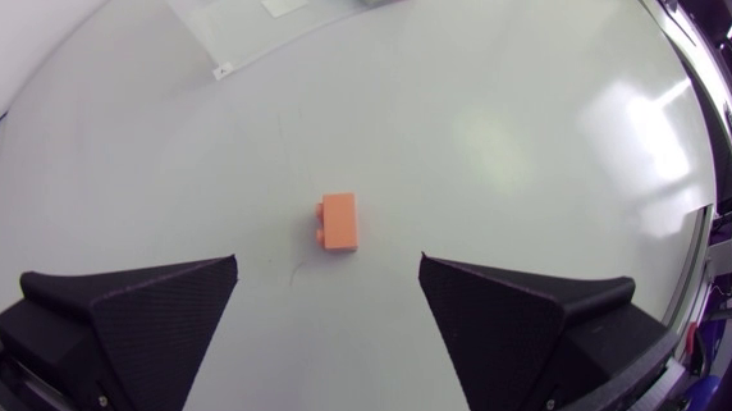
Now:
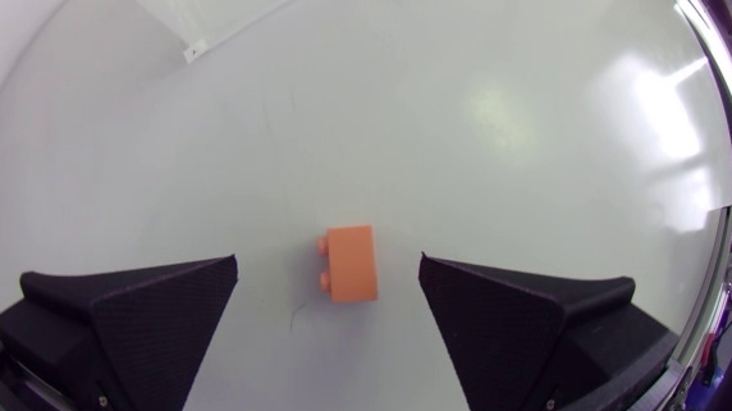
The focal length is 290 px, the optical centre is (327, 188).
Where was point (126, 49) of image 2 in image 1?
[160, 63]
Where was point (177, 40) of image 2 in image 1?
[208, 59]
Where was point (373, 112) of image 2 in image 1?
[359, 122]
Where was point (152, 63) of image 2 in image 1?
[186, 77]
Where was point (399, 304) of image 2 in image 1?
[377, 265]
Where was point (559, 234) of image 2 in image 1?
[511, 218]
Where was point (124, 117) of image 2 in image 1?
[159, 118]
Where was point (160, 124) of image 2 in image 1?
[192, 125]
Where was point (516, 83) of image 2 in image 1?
[474, 102]
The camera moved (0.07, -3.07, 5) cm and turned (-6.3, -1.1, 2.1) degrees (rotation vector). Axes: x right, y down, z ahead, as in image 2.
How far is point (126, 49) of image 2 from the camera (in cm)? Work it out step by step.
In image 1: (160, 63)
Lens distortion: too large to triangulate
Depth ≈ 19.5 cm
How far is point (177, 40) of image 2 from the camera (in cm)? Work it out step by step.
In image 1: (208, 59)
Lens distortion: too large to triangulate
Depth ≈ 18.6 cm
